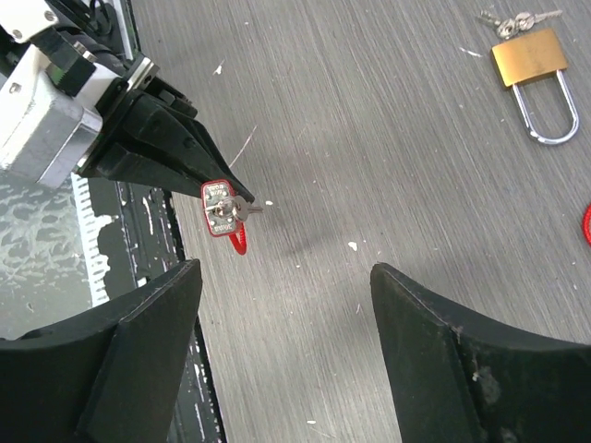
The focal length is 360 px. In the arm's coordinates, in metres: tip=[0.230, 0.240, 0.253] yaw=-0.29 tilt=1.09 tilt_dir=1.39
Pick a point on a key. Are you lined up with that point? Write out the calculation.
Key: pixel (526, 20)
Where the gripper would land, going straight down: (338, 287)
Offset right in the image ~ 0.205 m
Offset up in the image ~ 0.269 m
Image right, in the arm's axes = (cos(yaw), sin(yaw)) = (cos(-0.29), sin(-0.29)) = (0.958, -0.286)
Image up, in the arm's axes = (-sin(yaw), cos(yaw)) = (0.286, 0.958)
Move = offset right * image right + offset up * image up = 0.205 * (0.958, -0.286) + 0.269 * (0.286, 0.958) = (0.273, 0.199) m
New position = tip + move = (0.230, 0.240) + (0.273, 0.199) = (0.503, 0.439) m
Distance to move = sqrt(0.273**2 + 0.199**2) = 0.338 m
Lined up (within 0.02 m)? 0.338 >= 0.02, so no
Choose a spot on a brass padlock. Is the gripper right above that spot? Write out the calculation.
Brass padlock: pixel (532, 57)
Where the gripper would land, going straight down: (338, 287)
Offset right in the image ~ 0.199 m
Offset up in the image ~ 0.218 m
Image right, in the arm's axes = (cos(yaw), sin(yaw)) = (cos(-0.29), sin(-0.29)) = (0.958, -0.286)
Image up, in the arm's axes = (-sin(yaw), cos(yaw)) = (0.286, 0.958)
Move = offset right * image right + offset up * image up = 0.199 * (0.958, -0.286) + 0.218 * (0.286, 0.958) = (0.253, 0.152) m
New position = tip + move = (0.230, 0.240) + (0.253, 0.152) = (0.483, 0.392) m
Distance to move = sqrt(0.253**2 + 0.152**2) = 0.295 m
Lined up (within 0.02 m)? 0.295 >= 0.02, so no
